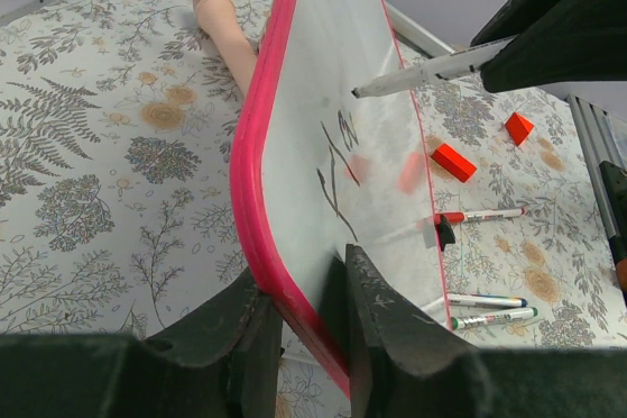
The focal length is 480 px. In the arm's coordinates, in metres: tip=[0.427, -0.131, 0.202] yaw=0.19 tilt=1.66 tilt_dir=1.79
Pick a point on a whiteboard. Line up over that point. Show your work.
Whiteboard: pixel (331, 185)
Spot straight below the gripper: (311, 257)
Error right in the image ~ 0.003 m
Error up in the image ~ 0.022 m
Image right, in the arm's axes = (cos(yaw), sin(yaw)) = (cos(0.19), sin(0.19)) = (0.982, 0.189)
Image up, in the arm's axes = (-sin(yaw), cos(yaw)) = (-0.189, 0.982)
Move = error right * image right + error up * image up = 0.003 * (0.982, 0.189) + 0.022 * (-0.189, 0.982) = (-0.001, 0.022) m
New position = tip + move = (0.427, -0.131) + (-0.001, 0.022) = (0.426, -0.109) m
Length of the move = sqrt((-0.001)**2 + 0.022**2) = 0.022 m
Lined up before moving (within 0.02 m)? 0.022 >= 0.02, so no
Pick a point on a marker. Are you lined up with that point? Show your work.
Marker: pixel (509, 315)
Spot straight below the gripper: (311, 257)
Error right in the image ~ 0.249 m
Error up in the image ~ 0.140 m (as if seen from straight overhead; perspective puts the point's pixel below the landing spot)
Image right, in the arm's axes = (cos(yaw), sin(yaw)) = (cos(0.19), sin(0.19)) = (0.982, 0.189)
Image up, in the arm's axes = (-sin(yaw), cos(yaw)) = (-0.189, 0.982)
Move = error right * image right + error up * image up = 0.249 * (0.982, 0.189) + 0.140 * (-0.189, 0.982) = (0.218, 0.185) m
New position = tip + move = (0.427, -0.131) + (0.218, 0.185) = (0.645, 0.054) m
Length of the move = sqrt(0.218**2 + 0.185**2) = 0.286 m
Lined up (within 0.02 m)? 0.286 >= 0.02, so no
